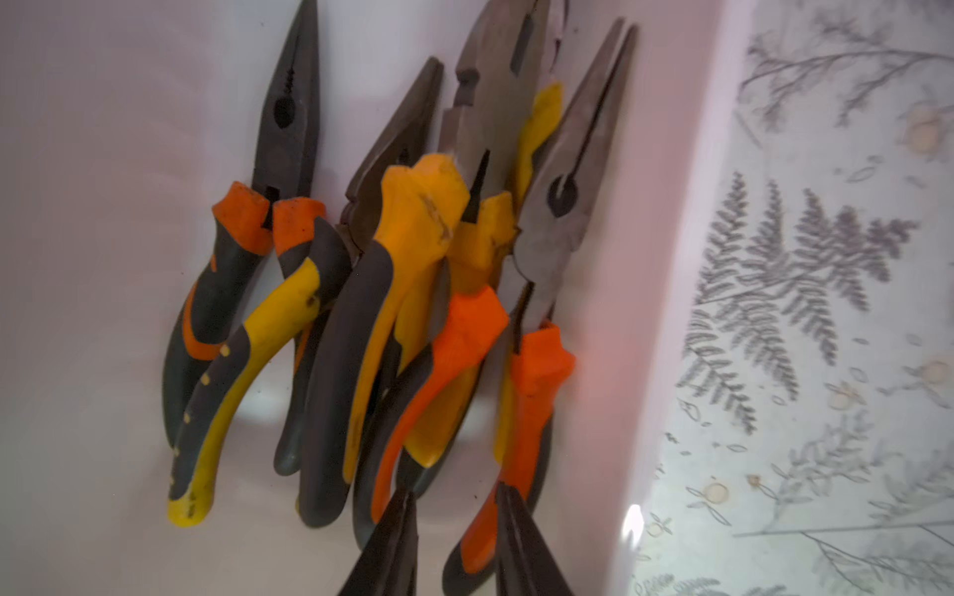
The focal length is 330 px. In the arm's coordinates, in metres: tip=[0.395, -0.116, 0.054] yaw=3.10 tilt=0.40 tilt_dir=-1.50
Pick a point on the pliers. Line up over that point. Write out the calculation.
Pliers: pixel (568, 177)
Spot straight below the gripper: (470, 440)
Gap right in the image ≈ 0.029 m
Gap up in the image ≈ 0.084 m
Image right, in the arm's axes = (cos(yaw), sin(yaw)) = (cos(3.10), sin(3.10)) = (-0.999, 0.042)
Image up, in the arm's axes = (-sin(yaw), cos(yaw)) = (-0.042, -0.999)
Move = gap right × image right + gap up × image up = 0.029 × (-0.999, 0.042) + 0.084 × (-0.042, -0.999) = (-0.032, -0.083) m
Target = tip + move = (0.395, -0.116) + (-0.032, -0.083) = (0.363, -0.199) m
Length of the move = √((-0.032)² + (-0.083)²) = 0.089 m
Lined up before moving (within 0.02 m)? 0.089 ≥ 0.02, so no
